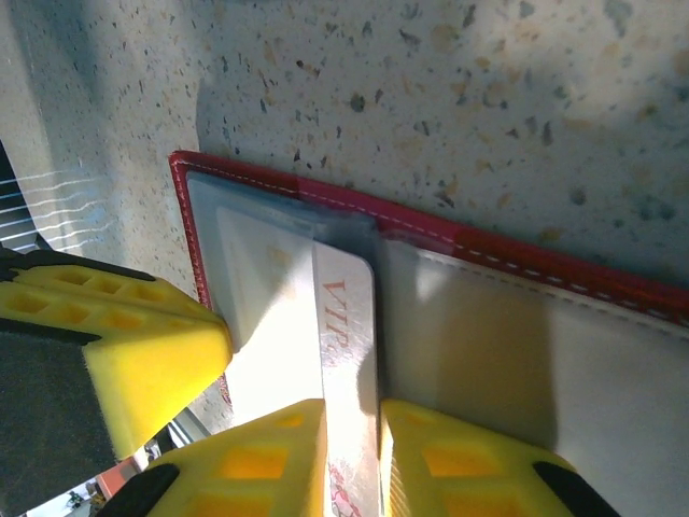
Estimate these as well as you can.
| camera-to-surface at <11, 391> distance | 0.099 metres |
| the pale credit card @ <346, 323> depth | 0.087 metres |
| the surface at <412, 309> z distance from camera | 0.078 metres |
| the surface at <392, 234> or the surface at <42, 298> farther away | The surface at <42, 298> |
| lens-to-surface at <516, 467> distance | 0.061 metres |
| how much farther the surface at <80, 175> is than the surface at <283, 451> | 0.186 metres |
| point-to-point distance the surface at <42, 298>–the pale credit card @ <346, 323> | 0.087 metres |
